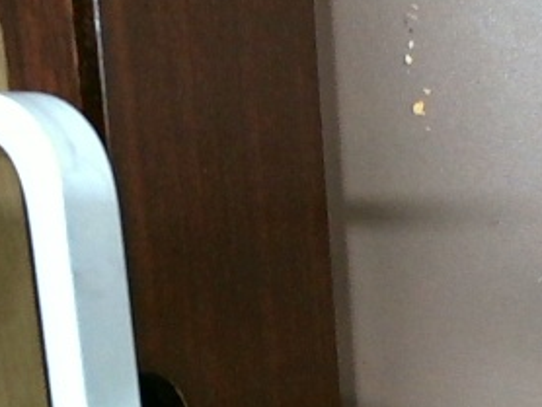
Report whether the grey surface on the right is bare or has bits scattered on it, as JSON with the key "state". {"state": "has bits scattered on it"}
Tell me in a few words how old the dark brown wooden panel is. Can't tell from the photo.
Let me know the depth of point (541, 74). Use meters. around 0.225 meters
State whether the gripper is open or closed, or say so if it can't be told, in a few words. Can't tell; no clear gripper jaws visible.
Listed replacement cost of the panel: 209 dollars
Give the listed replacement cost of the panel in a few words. 209 dollars
